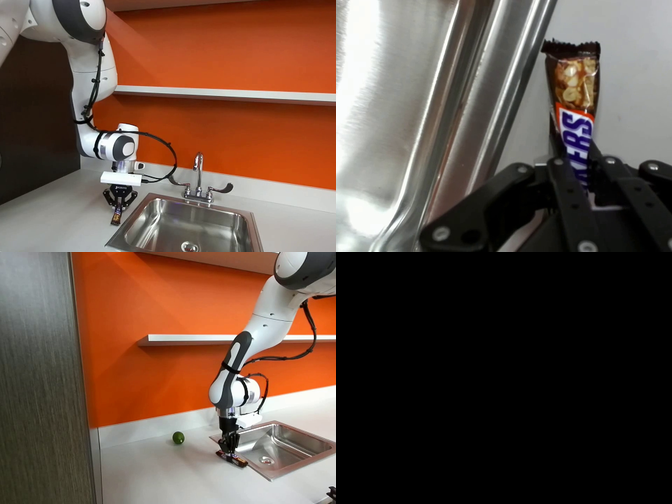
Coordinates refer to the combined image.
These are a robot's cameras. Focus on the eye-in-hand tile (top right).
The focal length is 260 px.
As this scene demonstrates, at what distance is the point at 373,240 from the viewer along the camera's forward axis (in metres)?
0.27

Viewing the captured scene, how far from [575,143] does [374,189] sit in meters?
0.24

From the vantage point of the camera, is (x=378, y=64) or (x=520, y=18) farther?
(x=378, y=64)

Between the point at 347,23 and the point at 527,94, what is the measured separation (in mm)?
203

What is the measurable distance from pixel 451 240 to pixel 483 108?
0.308 ft

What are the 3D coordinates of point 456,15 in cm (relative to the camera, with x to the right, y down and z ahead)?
(-4.4, -10.4, 24.4)

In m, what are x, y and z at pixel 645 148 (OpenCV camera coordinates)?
(0.101, 0.016, 0.175)

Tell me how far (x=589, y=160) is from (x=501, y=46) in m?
0.08

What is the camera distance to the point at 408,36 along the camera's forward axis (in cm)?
25.5

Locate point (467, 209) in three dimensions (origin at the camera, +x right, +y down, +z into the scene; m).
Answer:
(-0.013, 0.031, 0.096)

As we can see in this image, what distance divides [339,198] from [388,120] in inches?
3.81

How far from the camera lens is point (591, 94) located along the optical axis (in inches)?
5.26

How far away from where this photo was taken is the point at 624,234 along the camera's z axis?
0.262ft

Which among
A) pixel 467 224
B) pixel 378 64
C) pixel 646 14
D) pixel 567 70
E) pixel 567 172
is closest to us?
pixel 467 224

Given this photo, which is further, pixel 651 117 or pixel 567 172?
pixel 651 117

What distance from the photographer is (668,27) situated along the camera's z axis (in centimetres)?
15.6

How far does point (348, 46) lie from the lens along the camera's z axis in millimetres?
261

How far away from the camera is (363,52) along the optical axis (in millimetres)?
261

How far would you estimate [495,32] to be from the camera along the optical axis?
0.15m

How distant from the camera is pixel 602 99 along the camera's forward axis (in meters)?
0.17

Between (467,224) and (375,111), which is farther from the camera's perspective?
(375,111)

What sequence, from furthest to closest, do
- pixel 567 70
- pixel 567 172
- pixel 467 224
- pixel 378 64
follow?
pixel 378 64, pixel 567 70, pixel 567 172, pixel 467 224

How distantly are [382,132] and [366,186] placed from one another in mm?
62
